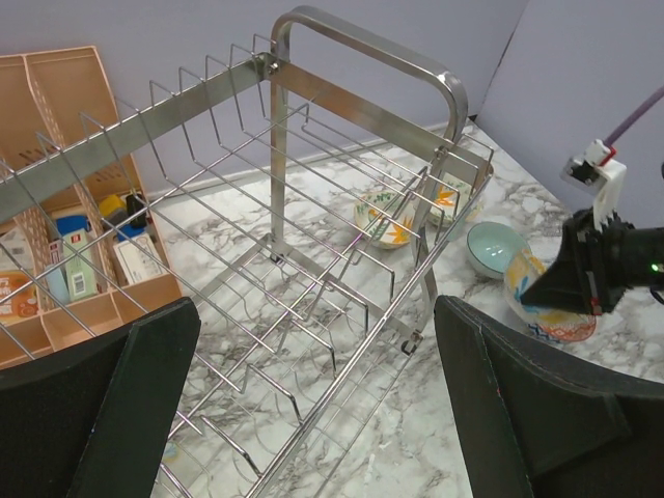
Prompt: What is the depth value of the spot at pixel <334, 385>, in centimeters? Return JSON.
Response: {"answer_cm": 20.2}

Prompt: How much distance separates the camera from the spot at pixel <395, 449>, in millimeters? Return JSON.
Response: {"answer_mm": 534}

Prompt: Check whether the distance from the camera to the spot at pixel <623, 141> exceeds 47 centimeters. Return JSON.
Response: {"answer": true}

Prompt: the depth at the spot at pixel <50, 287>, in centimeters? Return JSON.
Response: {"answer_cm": 55.4}

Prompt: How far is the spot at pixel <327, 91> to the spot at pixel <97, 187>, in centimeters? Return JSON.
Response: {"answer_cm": 50.4}

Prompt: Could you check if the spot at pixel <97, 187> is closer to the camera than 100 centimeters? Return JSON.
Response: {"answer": true}

